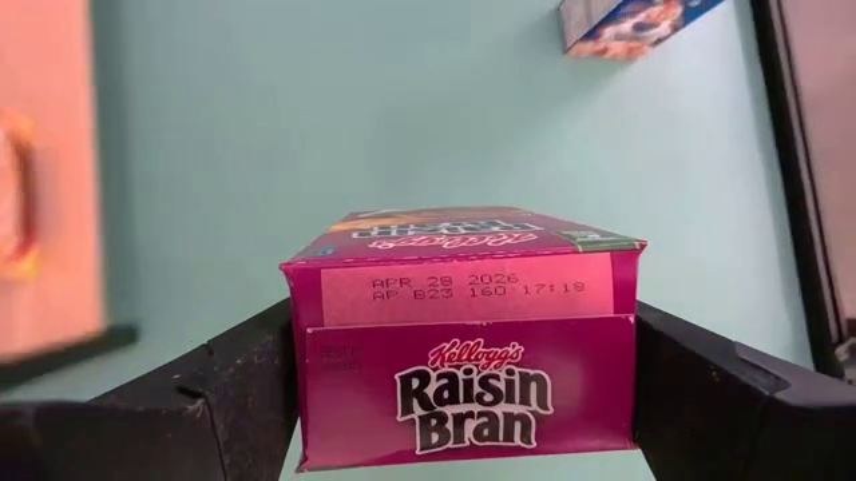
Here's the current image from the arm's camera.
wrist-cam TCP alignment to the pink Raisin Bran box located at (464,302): left 0.3 centimetres; up 1.3 centimetres
